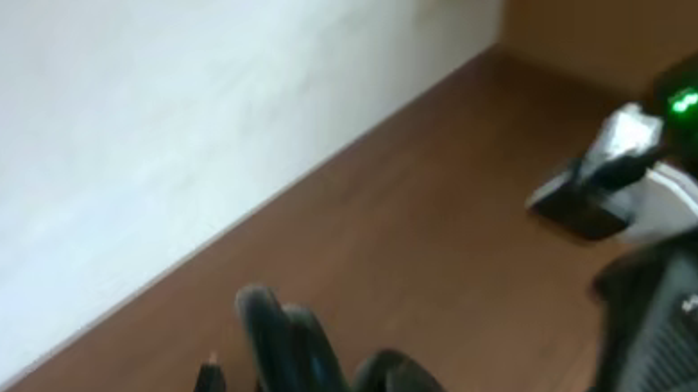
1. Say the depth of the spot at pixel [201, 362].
That's 591 mm.
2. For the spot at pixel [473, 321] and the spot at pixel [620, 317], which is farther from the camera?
The more distant is the spot at pixel [473, 321].
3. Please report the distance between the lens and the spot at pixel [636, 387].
243 mm or so.
